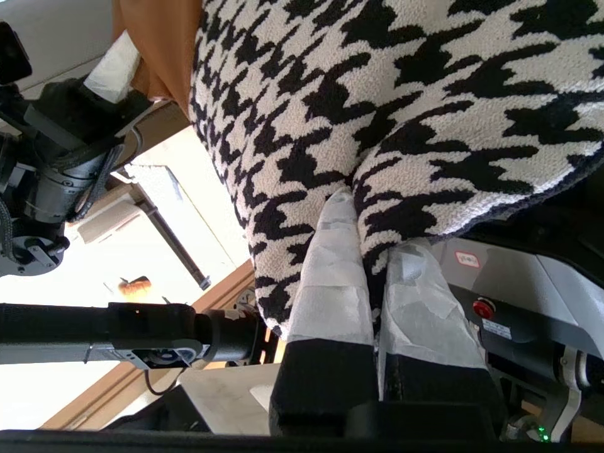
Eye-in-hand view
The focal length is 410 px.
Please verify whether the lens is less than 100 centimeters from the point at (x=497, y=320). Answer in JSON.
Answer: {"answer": true}
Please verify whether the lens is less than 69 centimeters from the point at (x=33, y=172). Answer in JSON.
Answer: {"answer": true}
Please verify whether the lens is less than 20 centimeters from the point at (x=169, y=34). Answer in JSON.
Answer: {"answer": false}
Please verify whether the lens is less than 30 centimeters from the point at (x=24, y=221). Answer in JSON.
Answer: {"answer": false}
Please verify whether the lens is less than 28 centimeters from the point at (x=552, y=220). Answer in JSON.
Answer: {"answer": false}
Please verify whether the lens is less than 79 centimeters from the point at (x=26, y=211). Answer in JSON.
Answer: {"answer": true}
